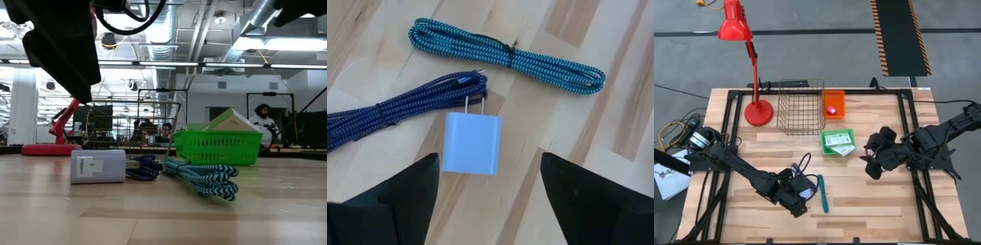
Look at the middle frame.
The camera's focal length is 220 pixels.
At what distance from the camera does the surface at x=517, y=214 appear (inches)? 7.2 in.
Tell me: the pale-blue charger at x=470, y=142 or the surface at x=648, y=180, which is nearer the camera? The pale-blue charger at x=470, y=142.
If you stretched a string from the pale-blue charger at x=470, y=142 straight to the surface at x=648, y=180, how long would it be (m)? 0.168 m.
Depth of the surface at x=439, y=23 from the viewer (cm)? 18.0 cm.
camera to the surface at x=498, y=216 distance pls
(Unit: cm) 18.1 cm.
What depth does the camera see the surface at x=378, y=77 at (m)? 0.175 m.
